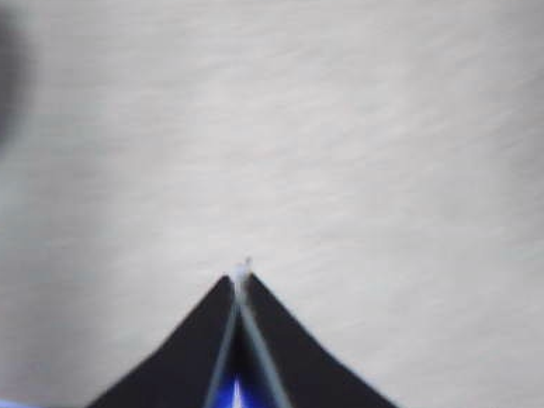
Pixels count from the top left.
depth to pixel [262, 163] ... 12 inches
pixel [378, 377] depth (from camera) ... 11 inches
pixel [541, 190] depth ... 11 inches
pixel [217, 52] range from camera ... 13 inches
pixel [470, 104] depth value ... 11 inches
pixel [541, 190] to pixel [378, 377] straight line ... 4 inches
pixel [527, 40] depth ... 11 inches
